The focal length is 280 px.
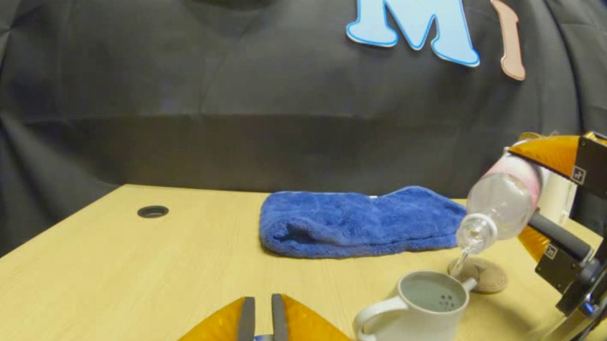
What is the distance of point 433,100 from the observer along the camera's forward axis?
1.951ft

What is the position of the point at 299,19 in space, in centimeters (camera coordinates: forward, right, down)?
(51.9, 0.4, -37.8)

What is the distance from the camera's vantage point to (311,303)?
0.826ft

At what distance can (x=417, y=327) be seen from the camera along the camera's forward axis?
0.500 ft

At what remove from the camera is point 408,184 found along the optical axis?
0.64m

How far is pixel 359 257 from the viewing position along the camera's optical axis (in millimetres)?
357

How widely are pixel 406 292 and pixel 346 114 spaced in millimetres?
459

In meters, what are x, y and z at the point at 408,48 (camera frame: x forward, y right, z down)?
(0.561, 0.262, -0.329)

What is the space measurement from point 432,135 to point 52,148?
3.034ft

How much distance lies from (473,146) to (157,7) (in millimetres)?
855

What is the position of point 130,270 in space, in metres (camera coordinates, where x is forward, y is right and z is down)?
(0.256, -0.201, 0.135)

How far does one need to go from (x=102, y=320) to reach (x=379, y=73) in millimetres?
675

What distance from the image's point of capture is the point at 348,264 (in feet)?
1.11

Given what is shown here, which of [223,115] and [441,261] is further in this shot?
[223,115]

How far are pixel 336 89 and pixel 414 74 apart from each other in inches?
8.09

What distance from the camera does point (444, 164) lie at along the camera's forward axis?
0.63m

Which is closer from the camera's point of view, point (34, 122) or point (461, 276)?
point (461, 276)

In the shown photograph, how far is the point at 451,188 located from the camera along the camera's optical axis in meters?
0.65

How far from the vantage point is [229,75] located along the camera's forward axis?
523 millimetres

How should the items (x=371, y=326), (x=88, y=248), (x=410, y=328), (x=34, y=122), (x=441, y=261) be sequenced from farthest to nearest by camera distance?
(x=34, y=122)
(x=441, y=261)
(x=88, y=248)
(x=371, y=326)
(x=410, y=328)

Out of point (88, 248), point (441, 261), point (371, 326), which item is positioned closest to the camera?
point (371, 326)

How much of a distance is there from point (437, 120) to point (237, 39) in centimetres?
50.4

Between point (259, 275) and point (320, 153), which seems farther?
point (320, 153)
